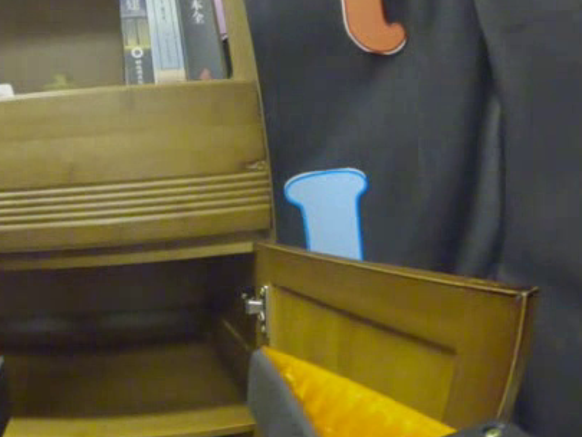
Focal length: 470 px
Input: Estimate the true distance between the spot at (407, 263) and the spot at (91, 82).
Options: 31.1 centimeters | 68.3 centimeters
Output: 68.3 centimeters
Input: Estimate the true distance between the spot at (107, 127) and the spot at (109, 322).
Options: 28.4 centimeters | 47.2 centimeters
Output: 47.2 centimeters
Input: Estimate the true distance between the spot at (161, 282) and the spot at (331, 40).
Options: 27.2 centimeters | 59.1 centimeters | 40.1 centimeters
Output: 59.1 centimeters
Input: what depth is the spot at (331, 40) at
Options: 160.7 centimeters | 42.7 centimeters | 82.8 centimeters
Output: 82.8 centimeters
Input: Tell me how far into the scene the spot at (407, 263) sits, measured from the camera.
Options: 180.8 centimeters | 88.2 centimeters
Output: 88.2 centimeters
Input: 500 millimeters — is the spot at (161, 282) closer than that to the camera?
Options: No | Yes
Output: No
